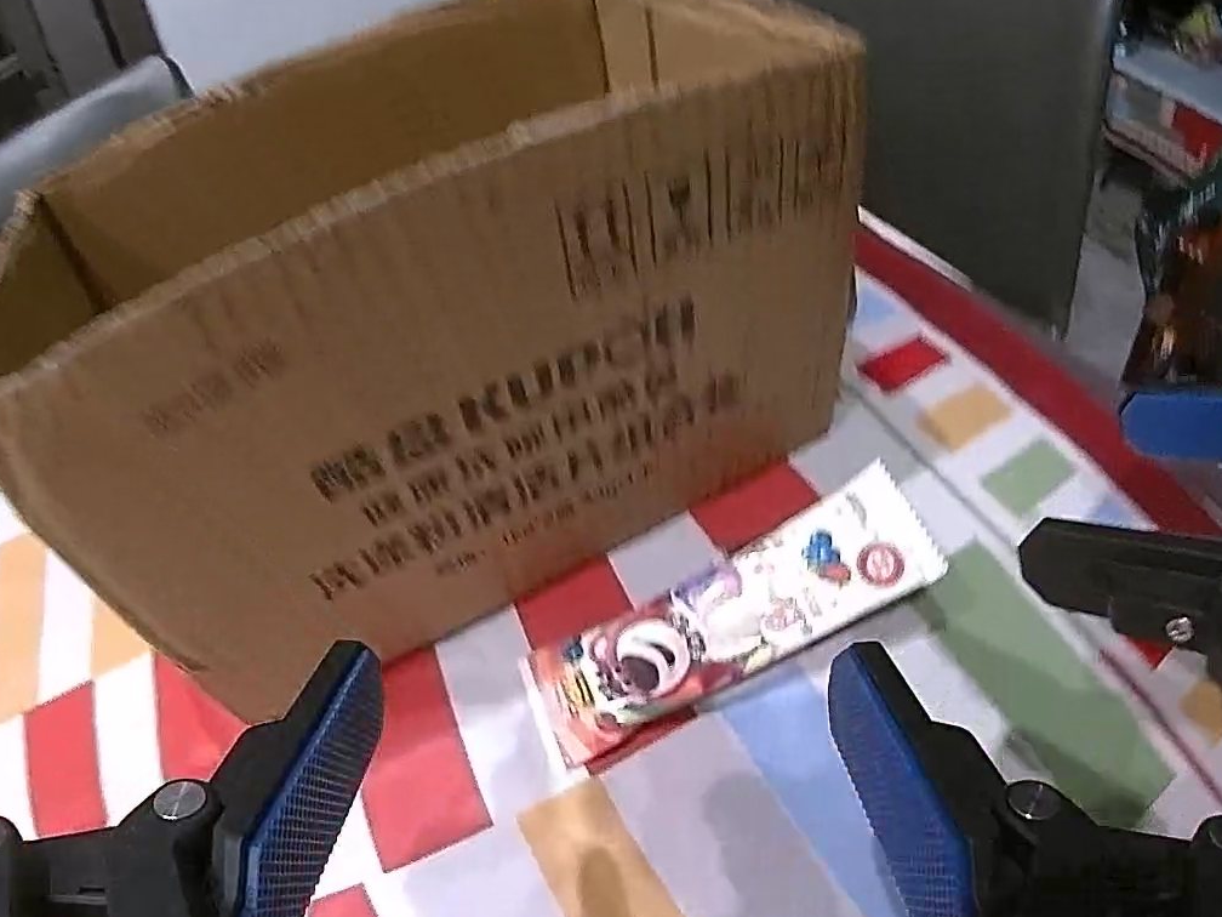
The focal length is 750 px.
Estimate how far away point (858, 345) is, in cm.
30.1
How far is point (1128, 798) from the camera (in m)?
0.166
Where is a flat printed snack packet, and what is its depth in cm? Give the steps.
Location: (737, 618)
Edge pixels: (551, 719), (917, 516)
Apparent size = sqrt((917 - 551)^2 + (719 - 516)^2) = 419 px
Actual size ≈ 12.3 cm
Distance from the camera = focal length * actual size / apparent size = 750 * 12.3 / 419 = 22.0 cm
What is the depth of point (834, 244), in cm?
19.7
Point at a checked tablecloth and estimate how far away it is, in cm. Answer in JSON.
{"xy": [652, 884], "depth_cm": 17.7}
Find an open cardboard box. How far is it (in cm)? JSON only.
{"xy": [420, 351], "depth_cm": 15.4}
